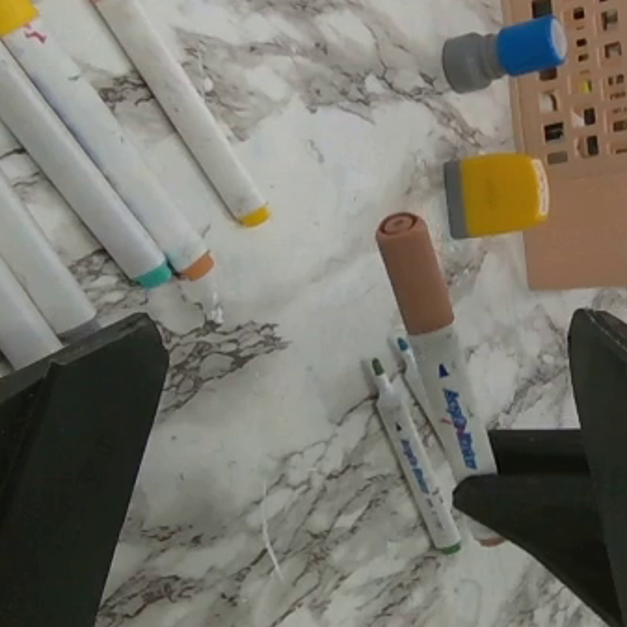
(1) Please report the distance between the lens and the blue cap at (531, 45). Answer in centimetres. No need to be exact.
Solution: Close to 39 centimetres.
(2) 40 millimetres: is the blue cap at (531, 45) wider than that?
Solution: nope
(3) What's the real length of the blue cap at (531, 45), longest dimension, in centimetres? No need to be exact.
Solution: My estimate is 4 centimetres.
